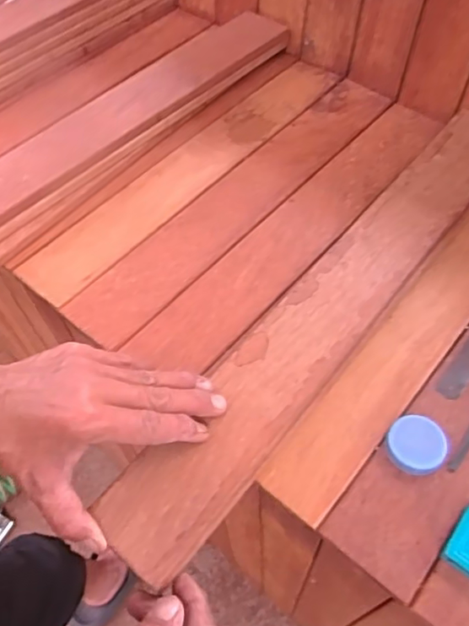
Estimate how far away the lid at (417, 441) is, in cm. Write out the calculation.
Endpoints: (385, 445), (449, 445)
Actual size ≈ 4.3 cm
Apparent size = 449 − 385 = 64 px
Focal length ≈ 550 px
Distance = focal length × actual size ÷ apparent size = 550 × 4.3 ÷ 64 = 37.0 cm
